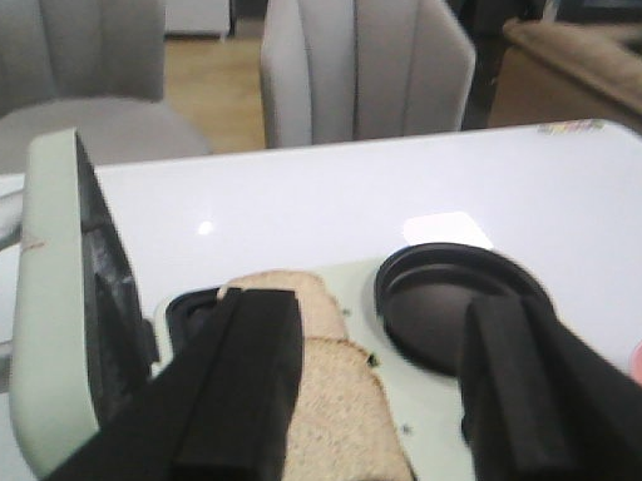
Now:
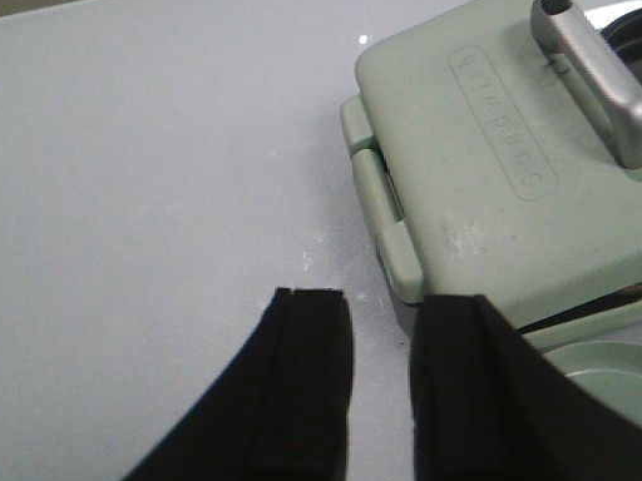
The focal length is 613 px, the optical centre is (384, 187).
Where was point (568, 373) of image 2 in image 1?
out of view
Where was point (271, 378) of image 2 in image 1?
on the gripper
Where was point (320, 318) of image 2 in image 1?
on the gripper
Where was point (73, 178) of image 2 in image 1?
out of view
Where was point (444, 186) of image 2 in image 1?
hidden
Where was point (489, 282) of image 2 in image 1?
out of view
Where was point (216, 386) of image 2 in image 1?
on the gripper
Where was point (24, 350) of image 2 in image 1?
out of view
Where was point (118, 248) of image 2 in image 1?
out of view
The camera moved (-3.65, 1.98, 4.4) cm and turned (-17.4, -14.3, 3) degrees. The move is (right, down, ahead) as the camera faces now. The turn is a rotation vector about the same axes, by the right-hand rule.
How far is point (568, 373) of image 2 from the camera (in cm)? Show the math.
Same point in image 1: out of view, so can't triangulate
Depth by eye: about 40.1 cm
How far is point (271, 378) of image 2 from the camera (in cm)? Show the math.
Same point in image 1: it moves with the camera, so can't triangulate
Depth by eye: about 8.6 cm
